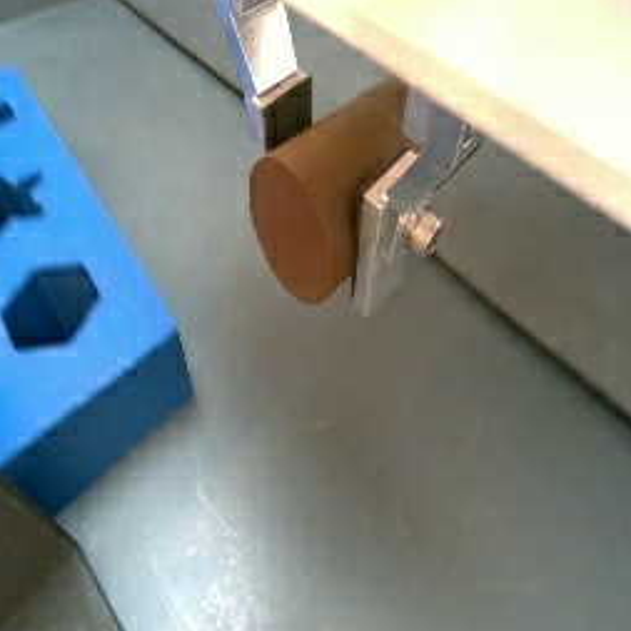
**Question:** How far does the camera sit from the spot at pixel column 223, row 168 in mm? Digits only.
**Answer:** 320

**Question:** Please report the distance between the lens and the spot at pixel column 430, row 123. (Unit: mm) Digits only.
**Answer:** 100

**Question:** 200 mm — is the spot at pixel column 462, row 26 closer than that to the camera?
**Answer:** yep

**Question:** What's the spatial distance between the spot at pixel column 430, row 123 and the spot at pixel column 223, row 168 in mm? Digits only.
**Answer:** 250

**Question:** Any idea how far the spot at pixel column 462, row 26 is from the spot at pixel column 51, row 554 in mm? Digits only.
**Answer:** 203

